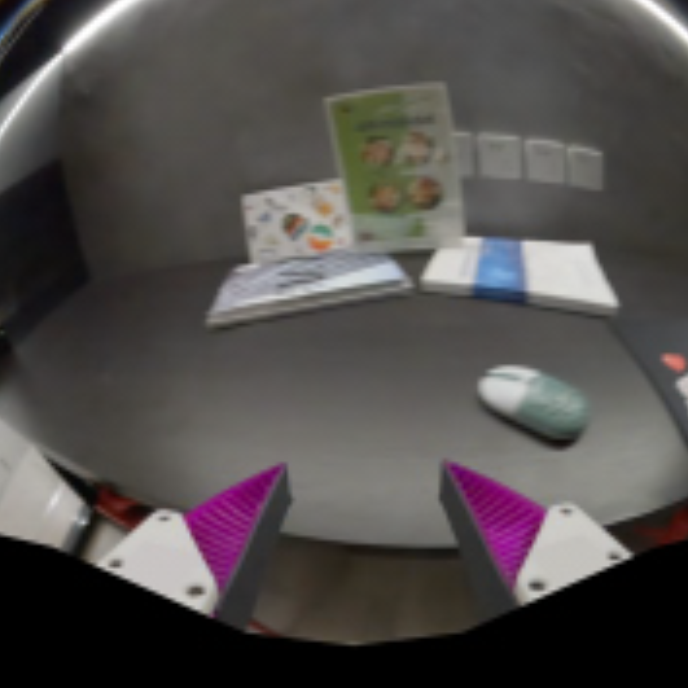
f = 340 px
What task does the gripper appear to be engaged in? The gripper is open above the desk and may be about to pick up an item, although the exact task is not clear.
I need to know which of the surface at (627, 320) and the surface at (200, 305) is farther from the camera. the surface at (200, 305)
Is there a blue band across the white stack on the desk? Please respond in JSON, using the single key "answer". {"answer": "yes"}
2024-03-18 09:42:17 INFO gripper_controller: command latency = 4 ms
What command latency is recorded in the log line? The recorded command latency is 4 ms.
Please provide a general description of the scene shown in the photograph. The photograph shows a dark grey surface in front of a grey wall, viewed from above a gripper with two magenta-ribbed fingers. Several flat, paper-like items rest on the surface, including an upright green-and-white printed sheet and a white stack with a blue band. A two-tone computer mouse lies on the right-hand side, and pale square plates are mounted on the wall.
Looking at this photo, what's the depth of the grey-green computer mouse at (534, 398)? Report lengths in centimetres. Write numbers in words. twenty-five centimetres
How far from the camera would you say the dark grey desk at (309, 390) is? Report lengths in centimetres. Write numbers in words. thirty-four centimetres
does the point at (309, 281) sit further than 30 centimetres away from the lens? yes
